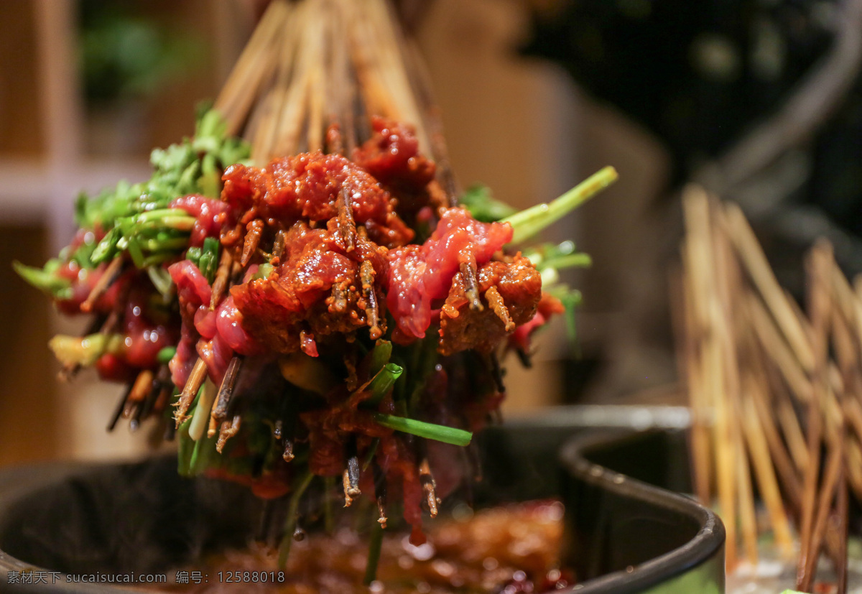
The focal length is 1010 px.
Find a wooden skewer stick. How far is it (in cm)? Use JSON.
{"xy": [711, 353], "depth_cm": 47.8}
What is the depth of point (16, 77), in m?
0.641
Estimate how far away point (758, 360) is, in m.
0.466
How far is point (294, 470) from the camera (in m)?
0.315
